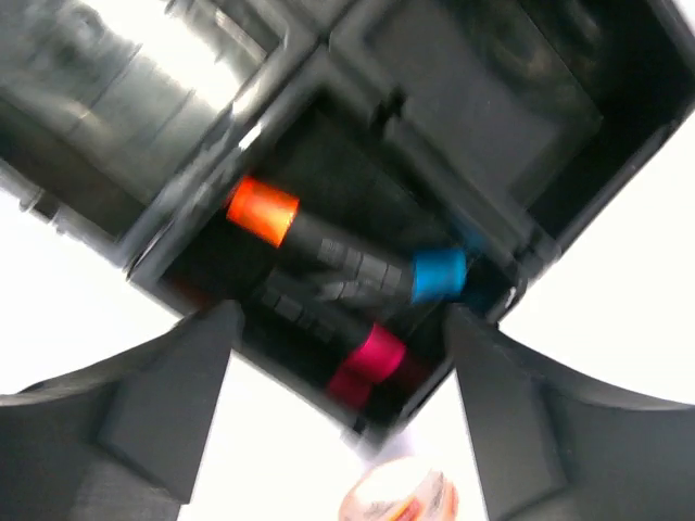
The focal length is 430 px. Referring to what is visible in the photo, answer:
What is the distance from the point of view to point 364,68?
160mm

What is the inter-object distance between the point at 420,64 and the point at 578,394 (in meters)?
0.21

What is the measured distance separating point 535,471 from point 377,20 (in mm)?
153

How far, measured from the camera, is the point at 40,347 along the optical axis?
0.24 m

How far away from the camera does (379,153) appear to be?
0.21m

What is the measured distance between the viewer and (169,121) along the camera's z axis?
0.22m

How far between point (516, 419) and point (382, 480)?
26.2 centimetres

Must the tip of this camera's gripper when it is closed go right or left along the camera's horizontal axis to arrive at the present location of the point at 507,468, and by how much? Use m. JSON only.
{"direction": "right", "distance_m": 0.039}

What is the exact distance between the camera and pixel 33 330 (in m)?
0.24

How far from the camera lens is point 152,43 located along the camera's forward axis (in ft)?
0.69

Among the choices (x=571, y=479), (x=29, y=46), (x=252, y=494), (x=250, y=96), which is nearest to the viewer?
(x=571, y=479)

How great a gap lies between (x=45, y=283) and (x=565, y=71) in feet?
1.07

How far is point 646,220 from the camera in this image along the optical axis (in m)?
0.30

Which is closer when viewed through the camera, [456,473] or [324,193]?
[324,193]

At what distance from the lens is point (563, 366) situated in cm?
9.1

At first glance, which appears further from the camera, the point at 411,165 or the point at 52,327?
the point at 52,327

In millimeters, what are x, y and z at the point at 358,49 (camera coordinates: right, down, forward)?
(1, -77, 158)

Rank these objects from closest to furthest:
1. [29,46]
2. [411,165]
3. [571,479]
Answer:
1. [571,479]
2. [411,165]
3. [29,46]

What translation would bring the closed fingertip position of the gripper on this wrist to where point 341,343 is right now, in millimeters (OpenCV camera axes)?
(-3, 32, 102)

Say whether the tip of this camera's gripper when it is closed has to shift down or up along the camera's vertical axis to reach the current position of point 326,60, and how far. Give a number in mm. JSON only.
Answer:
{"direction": "up", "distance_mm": 92}

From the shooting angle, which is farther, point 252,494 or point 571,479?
point 252,494

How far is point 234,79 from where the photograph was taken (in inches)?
8.70

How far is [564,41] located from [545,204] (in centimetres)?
9.3

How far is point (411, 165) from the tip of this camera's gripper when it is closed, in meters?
0.07

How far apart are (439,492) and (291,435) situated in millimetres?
130

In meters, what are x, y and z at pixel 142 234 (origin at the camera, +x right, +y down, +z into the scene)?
(-0.082, -0.009, 0.162)

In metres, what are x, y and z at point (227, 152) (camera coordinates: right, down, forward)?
(-0.049, -0.039, 0.159)
